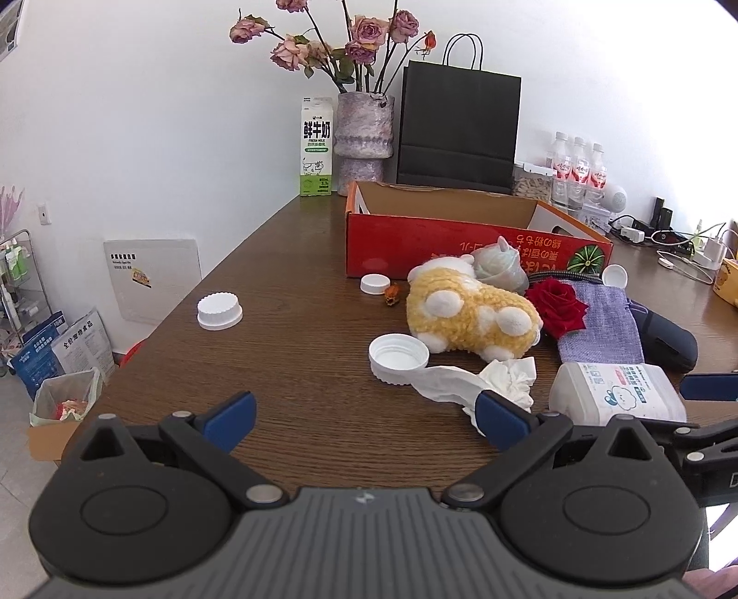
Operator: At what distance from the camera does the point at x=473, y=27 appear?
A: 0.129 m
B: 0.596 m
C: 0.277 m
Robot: B
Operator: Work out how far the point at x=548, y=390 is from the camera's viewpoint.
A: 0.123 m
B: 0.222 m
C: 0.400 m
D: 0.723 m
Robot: B
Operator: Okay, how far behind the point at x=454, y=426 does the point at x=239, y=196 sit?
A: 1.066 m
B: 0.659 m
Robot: B
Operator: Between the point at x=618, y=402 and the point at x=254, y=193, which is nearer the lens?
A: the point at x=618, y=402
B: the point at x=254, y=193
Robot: A
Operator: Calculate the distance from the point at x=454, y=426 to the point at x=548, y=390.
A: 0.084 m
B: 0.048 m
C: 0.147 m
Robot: A
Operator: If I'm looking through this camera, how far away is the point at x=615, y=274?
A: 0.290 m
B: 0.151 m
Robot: A
